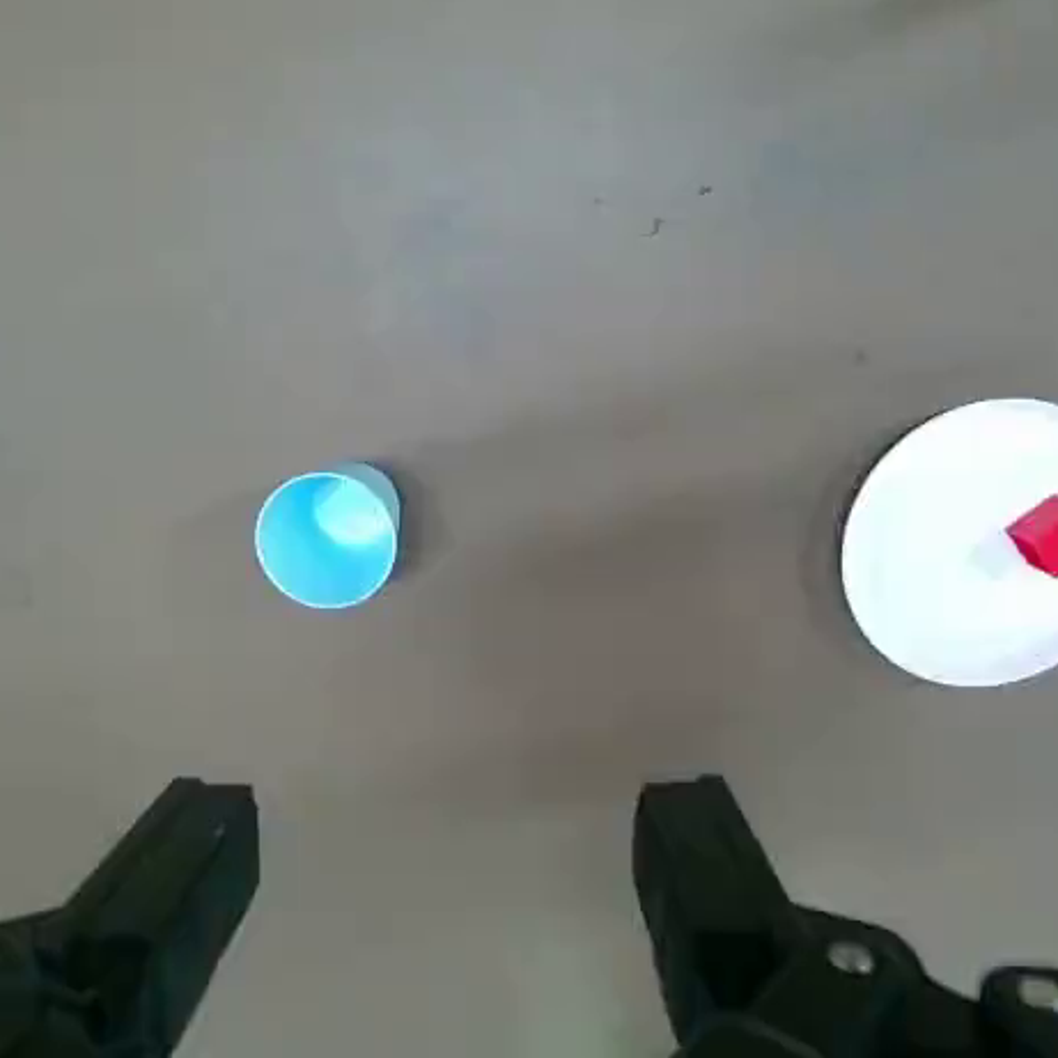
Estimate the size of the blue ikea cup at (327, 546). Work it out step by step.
Actual span ≈ 8.2 cm
Opposite edges: (327, 471), (327, 609)
Apparent span = 609 − 471 = 138 px
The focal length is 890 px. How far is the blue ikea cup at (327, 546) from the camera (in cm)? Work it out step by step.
Depth = focal length × actual span ÷ apparent span = 890 × 8.2 ÷ 138 = 52.9 cm
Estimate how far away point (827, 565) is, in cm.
56.2
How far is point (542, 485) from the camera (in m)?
0.552
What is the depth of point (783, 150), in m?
0.500
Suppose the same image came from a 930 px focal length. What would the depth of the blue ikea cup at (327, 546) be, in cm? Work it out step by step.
Depth = focal length × actual span ÷ apparent span = 930 × 8.2 ÷ 138 = 55.3 cm
